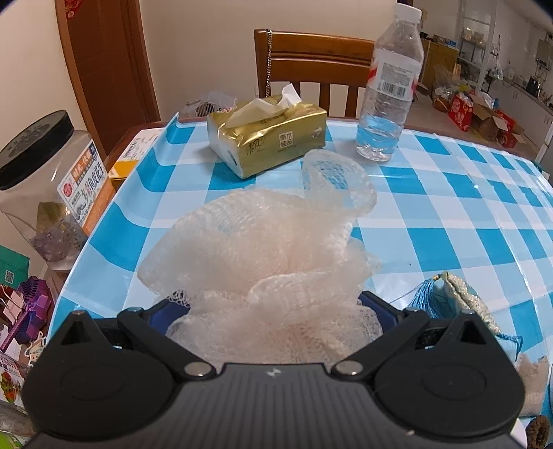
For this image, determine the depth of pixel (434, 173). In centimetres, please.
32.5 cm.
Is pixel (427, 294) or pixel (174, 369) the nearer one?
Pixel (174, 369).
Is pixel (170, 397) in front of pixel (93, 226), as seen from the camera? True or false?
True.
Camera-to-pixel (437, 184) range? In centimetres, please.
30.9 cm.
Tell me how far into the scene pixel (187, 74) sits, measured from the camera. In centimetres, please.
158.4 cm.
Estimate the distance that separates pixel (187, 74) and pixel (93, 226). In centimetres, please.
187.8 cm.
